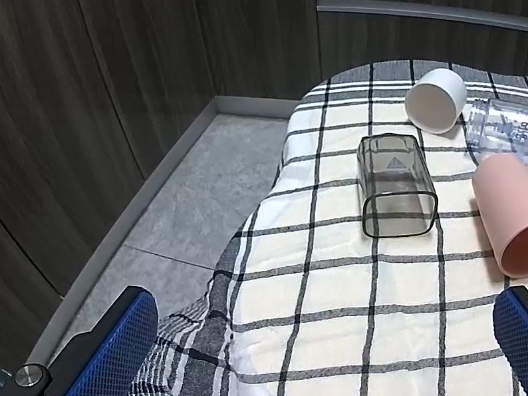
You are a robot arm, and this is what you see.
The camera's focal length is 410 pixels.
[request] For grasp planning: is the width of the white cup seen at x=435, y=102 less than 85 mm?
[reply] yes
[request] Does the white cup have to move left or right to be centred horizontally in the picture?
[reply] left
